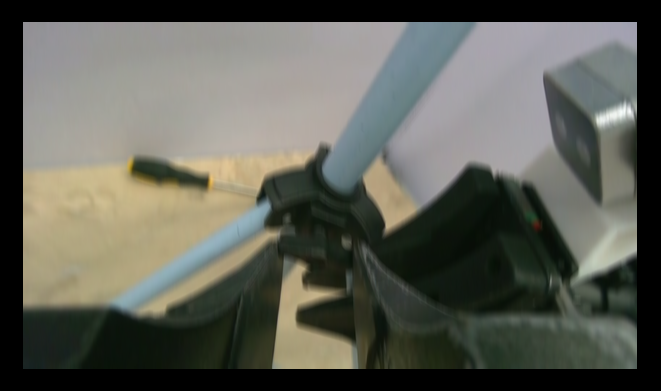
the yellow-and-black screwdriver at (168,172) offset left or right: Left: 0.21 meters
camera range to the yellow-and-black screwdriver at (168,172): 0.41 meters
